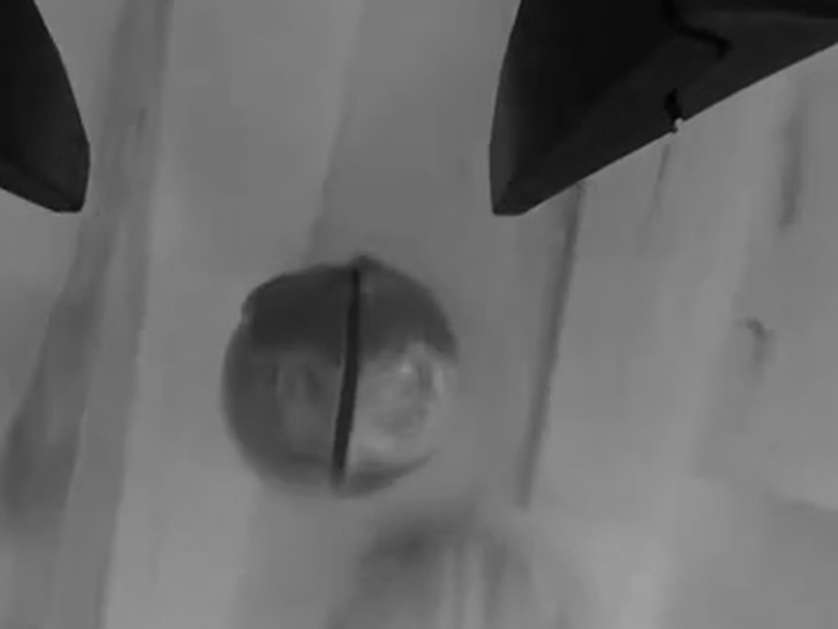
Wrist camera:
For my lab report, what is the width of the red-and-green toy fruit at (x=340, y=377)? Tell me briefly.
The red-and-green toy fruit at (x=340, y=377): about 0.041 metres.
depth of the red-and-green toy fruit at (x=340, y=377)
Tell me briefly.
The depth is 0.123 metres.
